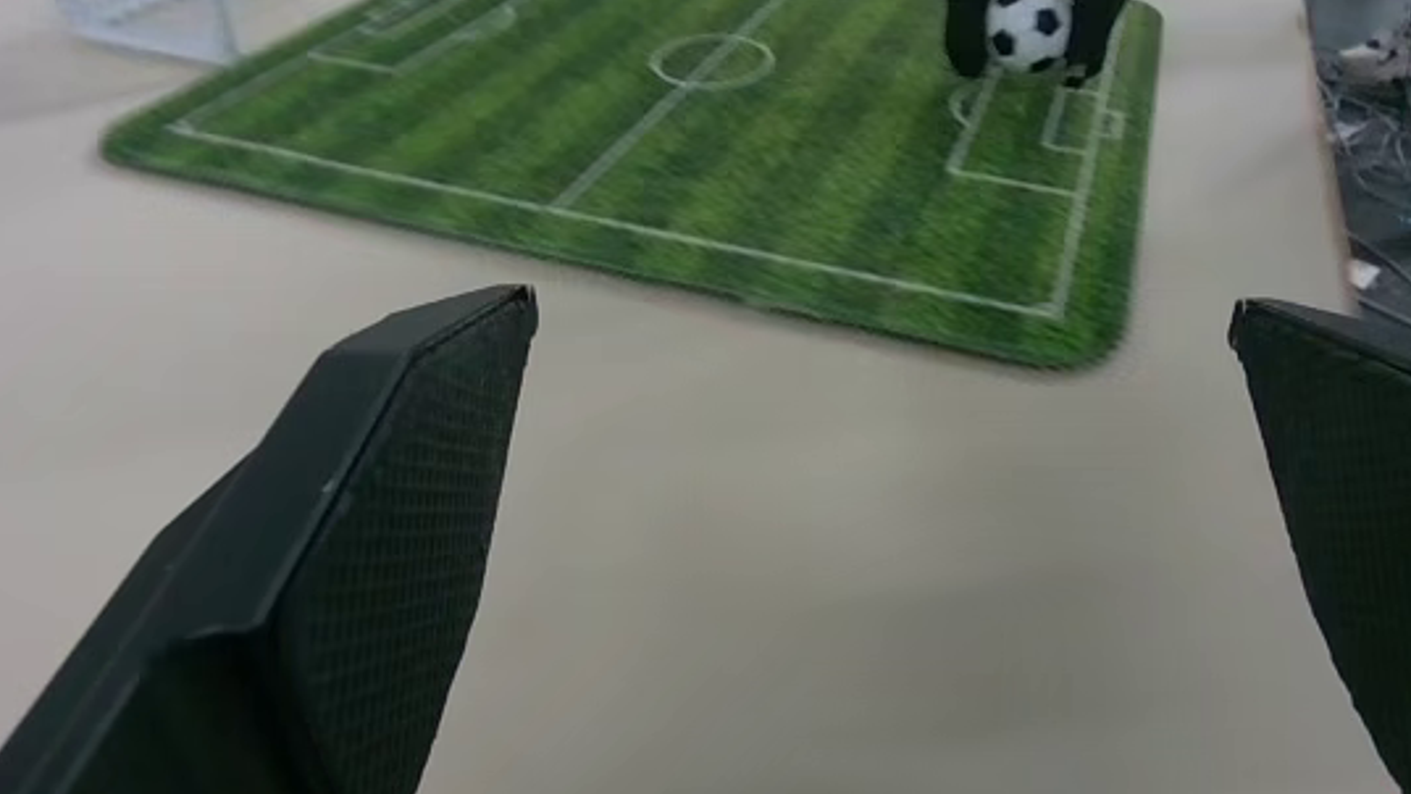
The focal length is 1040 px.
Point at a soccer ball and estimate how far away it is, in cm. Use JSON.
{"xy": [1031, 11], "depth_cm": 26.9}
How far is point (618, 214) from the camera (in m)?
0.218
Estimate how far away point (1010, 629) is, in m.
0.135
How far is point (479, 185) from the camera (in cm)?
22.7
